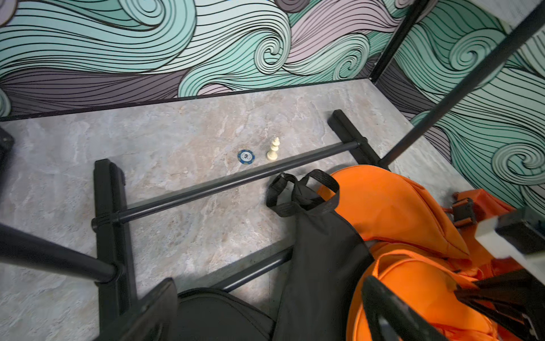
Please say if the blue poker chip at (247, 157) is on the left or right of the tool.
left
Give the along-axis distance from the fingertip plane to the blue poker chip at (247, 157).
36.1 cm
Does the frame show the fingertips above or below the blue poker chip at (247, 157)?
below
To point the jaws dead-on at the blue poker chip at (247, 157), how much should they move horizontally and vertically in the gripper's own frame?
5.2 cm left, 8.4 cm down
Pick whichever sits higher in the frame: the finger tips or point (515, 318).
the finger tips
